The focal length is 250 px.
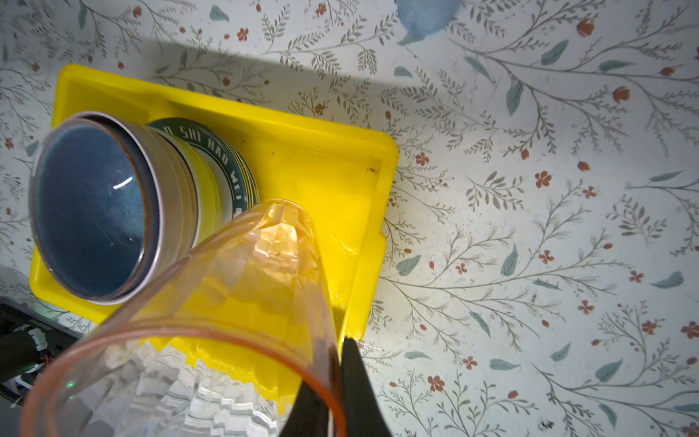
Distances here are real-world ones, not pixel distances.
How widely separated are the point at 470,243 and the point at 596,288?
13.1cm

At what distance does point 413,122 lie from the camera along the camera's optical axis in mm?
288

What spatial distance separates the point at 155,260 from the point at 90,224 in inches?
4.36

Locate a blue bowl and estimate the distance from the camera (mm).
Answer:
(90,211), 238 mm

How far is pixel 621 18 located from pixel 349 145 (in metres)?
0.31

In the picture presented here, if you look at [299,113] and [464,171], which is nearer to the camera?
[464,171]

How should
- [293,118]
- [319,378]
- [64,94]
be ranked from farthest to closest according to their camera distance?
[64,94]
[293,118]
[319,378]

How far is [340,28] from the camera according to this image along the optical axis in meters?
0.30

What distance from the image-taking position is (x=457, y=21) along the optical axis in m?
0.28

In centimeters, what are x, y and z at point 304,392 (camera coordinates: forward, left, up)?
(6.7, 0.9, -4.6)

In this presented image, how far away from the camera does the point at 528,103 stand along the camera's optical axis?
265 mm

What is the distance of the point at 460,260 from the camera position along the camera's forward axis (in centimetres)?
28.3

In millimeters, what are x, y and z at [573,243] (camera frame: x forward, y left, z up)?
(261, -253, -30)

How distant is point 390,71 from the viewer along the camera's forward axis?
29.0cm

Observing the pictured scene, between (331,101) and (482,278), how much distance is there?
26.6 cm

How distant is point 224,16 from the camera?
1.070 ft

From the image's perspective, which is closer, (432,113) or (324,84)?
(432,113)

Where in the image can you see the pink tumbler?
(242, 288)

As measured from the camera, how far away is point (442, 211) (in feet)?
0.94
